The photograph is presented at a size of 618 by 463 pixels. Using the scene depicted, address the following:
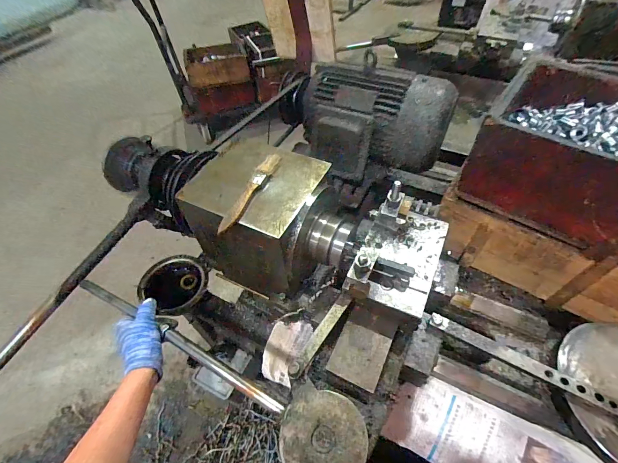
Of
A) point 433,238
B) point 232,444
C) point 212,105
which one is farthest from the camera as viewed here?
point 212,105

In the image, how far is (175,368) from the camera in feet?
4.183

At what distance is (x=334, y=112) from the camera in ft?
2.061

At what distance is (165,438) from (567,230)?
4.407 feet

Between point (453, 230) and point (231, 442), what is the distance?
3.324 feet

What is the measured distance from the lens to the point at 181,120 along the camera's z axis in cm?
251.3

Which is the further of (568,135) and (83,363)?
(83,363)

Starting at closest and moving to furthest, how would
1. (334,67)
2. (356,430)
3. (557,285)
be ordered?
(356,430), (557,285), (334,67)

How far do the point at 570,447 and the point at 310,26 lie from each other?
1.006 metres

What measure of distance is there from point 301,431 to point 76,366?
1.307 m

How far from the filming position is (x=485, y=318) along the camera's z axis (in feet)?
1.664

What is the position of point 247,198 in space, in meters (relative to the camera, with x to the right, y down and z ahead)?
(-0.082, -0.045, 0.419)

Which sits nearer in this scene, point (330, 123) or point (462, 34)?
point (330, 123)

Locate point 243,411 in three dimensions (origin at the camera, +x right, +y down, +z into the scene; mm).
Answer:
(-236, 646, 1125)

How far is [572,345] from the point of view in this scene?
17.32 inches

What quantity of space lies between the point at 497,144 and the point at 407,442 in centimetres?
48.8

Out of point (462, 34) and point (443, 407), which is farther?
point (462, 34)

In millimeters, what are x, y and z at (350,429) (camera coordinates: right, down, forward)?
(48, 229, 362)

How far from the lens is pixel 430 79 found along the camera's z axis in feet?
2.026

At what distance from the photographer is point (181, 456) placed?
1091 millimetres

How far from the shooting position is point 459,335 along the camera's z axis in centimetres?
43.8

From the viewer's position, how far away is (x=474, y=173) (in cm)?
53.6

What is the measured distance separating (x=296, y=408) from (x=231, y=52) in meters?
2.323
